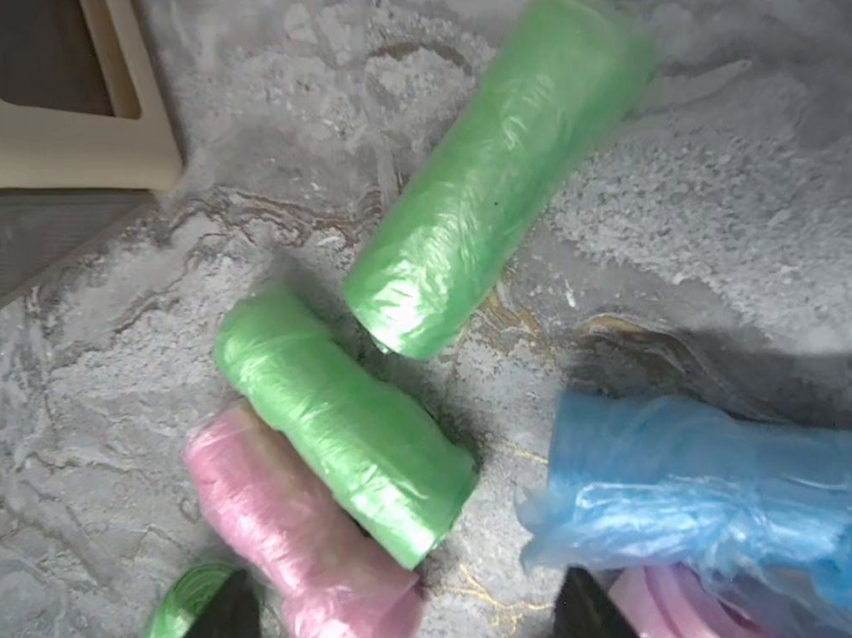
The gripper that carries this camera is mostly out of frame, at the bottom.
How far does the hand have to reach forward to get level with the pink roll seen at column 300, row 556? about 8 cm
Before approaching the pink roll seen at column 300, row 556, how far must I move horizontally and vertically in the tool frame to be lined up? 4 cm left; 8 cm down
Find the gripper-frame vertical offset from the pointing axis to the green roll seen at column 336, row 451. 4 cm down
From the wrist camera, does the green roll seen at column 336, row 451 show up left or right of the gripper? left
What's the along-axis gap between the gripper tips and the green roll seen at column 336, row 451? about 8 cm
